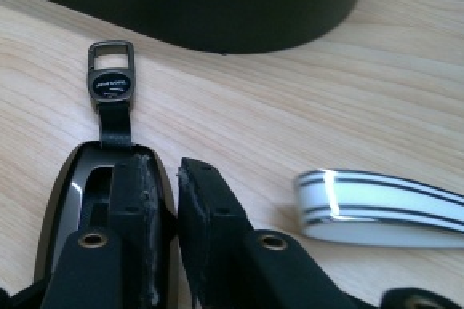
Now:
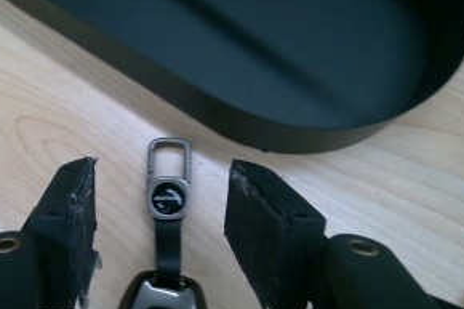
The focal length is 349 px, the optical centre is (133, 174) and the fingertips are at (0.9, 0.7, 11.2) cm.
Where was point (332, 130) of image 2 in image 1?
out of view
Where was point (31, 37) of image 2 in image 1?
out of view
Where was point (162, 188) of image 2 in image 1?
[104, 77]
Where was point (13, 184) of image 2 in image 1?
out of view
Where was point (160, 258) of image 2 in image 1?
[105, 133]
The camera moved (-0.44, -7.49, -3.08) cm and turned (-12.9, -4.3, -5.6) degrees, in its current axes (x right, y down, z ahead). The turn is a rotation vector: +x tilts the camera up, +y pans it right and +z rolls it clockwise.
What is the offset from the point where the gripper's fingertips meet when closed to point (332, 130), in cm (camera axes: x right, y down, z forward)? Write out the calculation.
In image 1: out of view, so can't triangulate
Estimated depth ≈ 14.5 cm
Right of the camera = (x − centre x) × depth / focal length = (332 − 133) × 14.5 / 349 = 8.3 cm
Down from the camera = (y − centre y) × depth / focal length = (130 − 174) × 14.5 / 349 = -1.8 cm
Offset = (right, down, depth) − fingertips = (8.3, -1.8, 14.5) − (0.9, 0.7, 11.2) = (7.4, -2.5, 3.3) cm
If I closed now, would that point be between the fingertips? no
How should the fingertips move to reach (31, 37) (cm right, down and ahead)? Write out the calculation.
In image 1: out of view, so can't triangulate
Estimated depth ≈ 20.4 cm
Right of the camera = (x − centre x) × depth / focal length = (31 − 133) × 20.4 / 349 = -6.0 cm
Down from the camera = (y − centre y) × depth / focal length = (37 − 174) × 20.4 / 349 = -8.0 cm
Offset = (right, down, depth) − fingertips = (-6.0, -8.0, 20.4) − (0.9, 0.7, 11.2) = (-6.9, -8.7, 9.2) cm
If I closed now, would that point be between the fingertips? no
